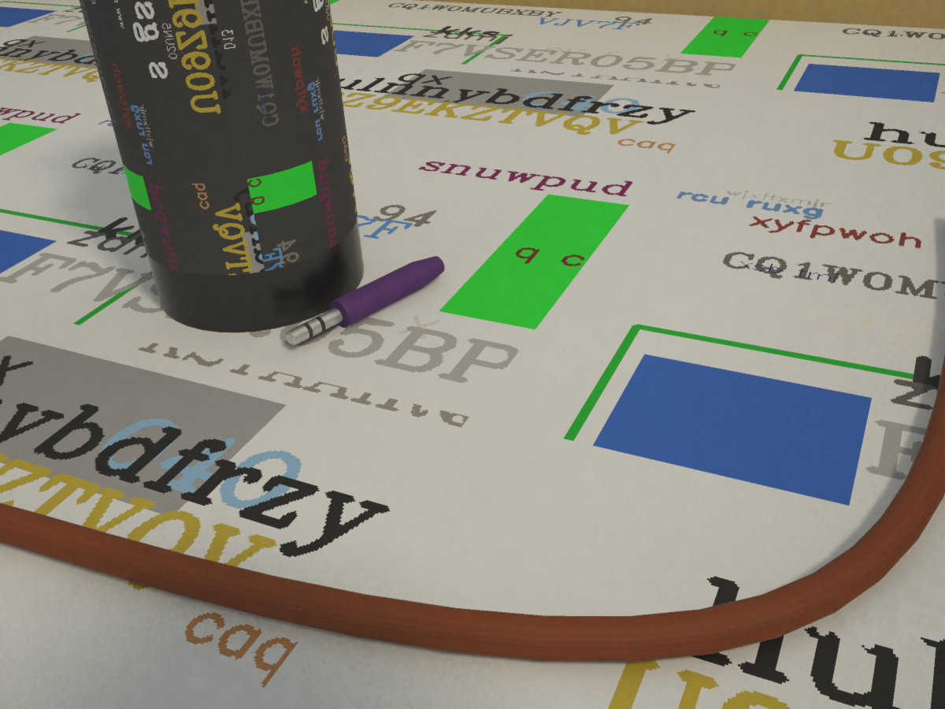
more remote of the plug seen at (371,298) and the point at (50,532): plug seen at (371,298)
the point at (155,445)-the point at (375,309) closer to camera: point at (155,445)
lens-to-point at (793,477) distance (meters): 0.171
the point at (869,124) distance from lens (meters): 0.311
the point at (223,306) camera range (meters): 0.220
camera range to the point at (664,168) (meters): 0.290
